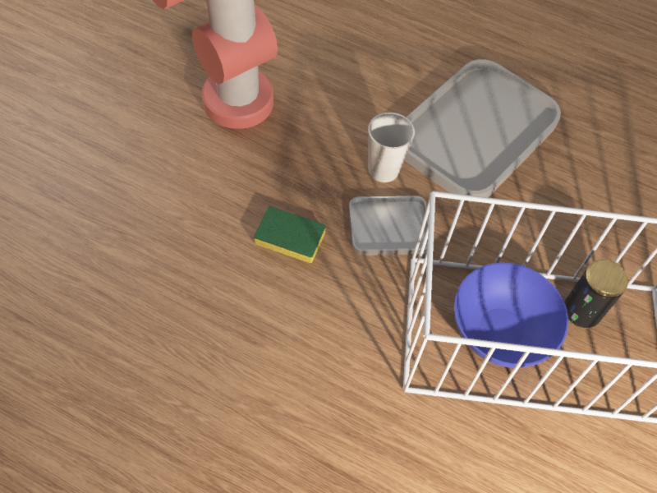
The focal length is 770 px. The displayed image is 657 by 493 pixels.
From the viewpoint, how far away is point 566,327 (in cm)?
121.6

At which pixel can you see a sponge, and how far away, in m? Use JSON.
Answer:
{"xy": [290, 234], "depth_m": 1.322}

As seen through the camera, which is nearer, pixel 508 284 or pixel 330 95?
pixel 508 284

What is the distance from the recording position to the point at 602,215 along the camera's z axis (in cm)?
115.9

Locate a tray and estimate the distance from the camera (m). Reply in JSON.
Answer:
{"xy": [387, 224], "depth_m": 1.371}

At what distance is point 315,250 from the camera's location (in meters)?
1.318

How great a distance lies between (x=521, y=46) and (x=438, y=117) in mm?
286

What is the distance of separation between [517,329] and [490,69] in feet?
1.913

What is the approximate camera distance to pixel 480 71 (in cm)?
158.0

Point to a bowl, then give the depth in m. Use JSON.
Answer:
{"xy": [511, 312], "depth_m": 1.292}

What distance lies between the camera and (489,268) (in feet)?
4.173

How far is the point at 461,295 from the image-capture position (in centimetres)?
125.9

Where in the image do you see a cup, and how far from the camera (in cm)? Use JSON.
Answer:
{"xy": [388, 135], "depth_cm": 140.3}

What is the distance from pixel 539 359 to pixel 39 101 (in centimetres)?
103.1

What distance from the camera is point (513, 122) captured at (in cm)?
151.4

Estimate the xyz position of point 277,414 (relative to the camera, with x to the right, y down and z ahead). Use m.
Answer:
(-0.077, 0.258, 1.181)

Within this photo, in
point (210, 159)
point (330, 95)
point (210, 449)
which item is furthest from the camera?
point (330, 95)

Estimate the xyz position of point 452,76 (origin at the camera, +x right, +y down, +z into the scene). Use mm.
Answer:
(247, -338, 1537)

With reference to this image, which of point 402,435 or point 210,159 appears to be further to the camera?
point 210,159

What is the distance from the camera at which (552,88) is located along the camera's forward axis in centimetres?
157.1

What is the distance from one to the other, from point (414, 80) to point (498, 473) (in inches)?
31.29
